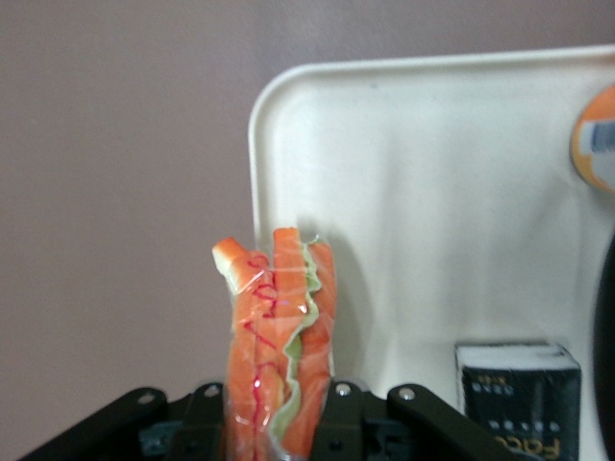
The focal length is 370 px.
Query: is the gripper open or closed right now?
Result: open, around an item
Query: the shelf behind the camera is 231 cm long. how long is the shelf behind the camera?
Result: 231 cm
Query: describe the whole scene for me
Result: a black gripper reaches in from the bottom edge, with an orange, white and green item in clear wrap between its fingers. to the right there's a white tray with a small black and white packet on it, plus a round orange and white thing at the edge. the surface behind is a plain greyish mauve.
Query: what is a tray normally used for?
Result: it's normally used for holding or carrying things like food and dishes.
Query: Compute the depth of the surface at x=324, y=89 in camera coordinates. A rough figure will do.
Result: About 7 inches
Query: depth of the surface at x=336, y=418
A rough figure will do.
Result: About 4 inches
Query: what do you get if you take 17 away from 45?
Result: 45 minus 17 is 28.
